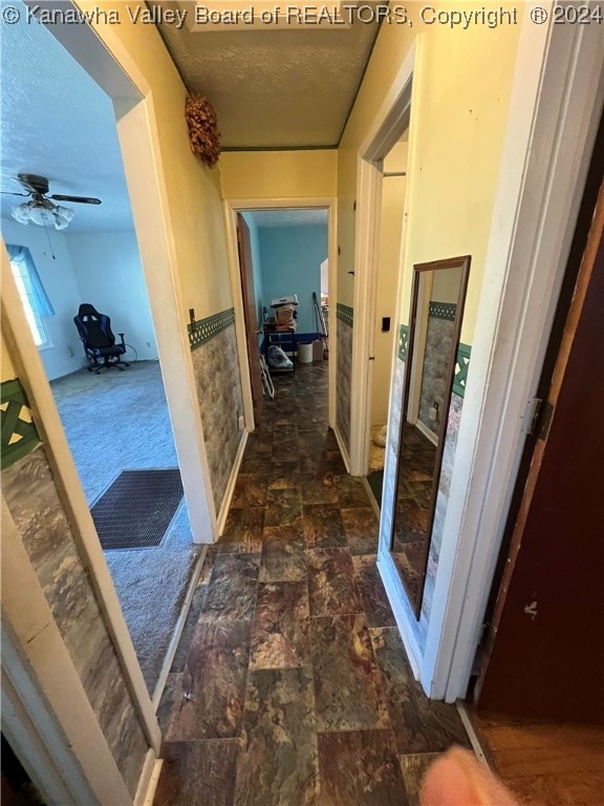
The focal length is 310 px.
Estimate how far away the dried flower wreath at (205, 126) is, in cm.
164.9
